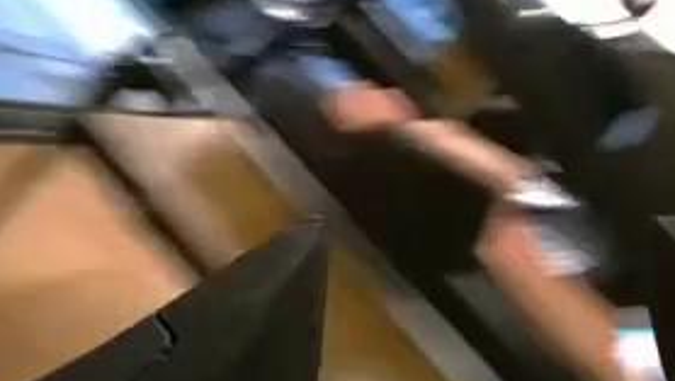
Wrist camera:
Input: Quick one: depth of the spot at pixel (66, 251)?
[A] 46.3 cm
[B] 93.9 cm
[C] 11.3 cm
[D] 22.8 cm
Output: [A] 46.3 cm
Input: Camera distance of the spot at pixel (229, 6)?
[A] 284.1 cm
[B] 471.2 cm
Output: [A] 284.1 cm
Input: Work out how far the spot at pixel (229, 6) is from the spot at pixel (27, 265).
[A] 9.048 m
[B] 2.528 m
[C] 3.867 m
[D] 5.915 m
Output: [B] 2.528 m
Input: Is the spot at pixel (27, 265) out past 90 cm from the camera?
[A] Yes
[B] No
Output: [B] No
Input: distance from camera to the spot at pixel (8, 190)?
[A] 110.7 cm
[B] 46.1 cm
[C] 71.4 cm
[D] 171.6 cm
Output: [B] 46.1 cm
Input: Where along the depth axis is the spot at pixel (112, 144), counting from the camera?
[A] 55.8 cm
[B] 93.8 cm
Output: [A] 55.8 cm
